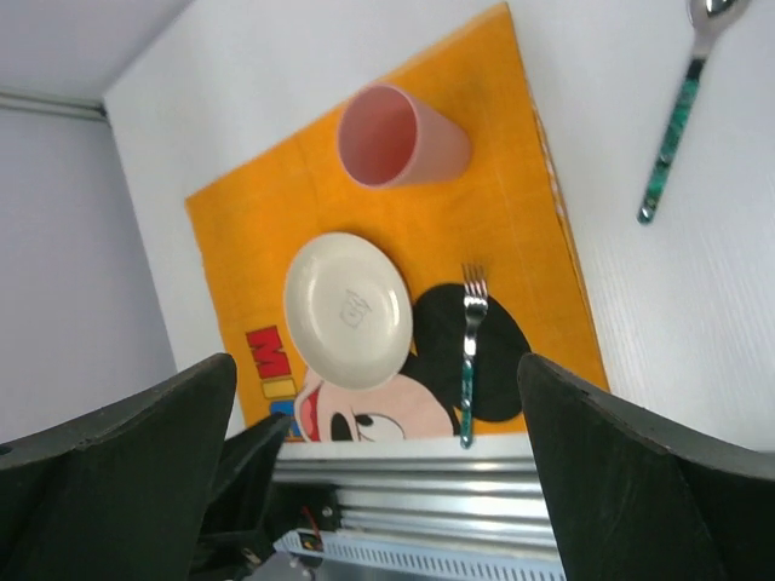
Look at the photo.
How much reach is still needed along the approach axis to get level with the spoon? Measure in cm. Tell me briefly. It's 31.0 centimetres.
Is the placemat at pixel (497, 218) further left than the gripper is? no
Tell me the sideways distance I'd have to cover to line up with the fork. Measure in cm. Tell me briefly. 9.8 centimetres right, approximately.
The gripper must shift which way to line up with the cup, left or right? Tell me briefly. Right, as far as I can tell.
Left or right: where is the spoon relative to the jaws? Tell me briefly. Right.
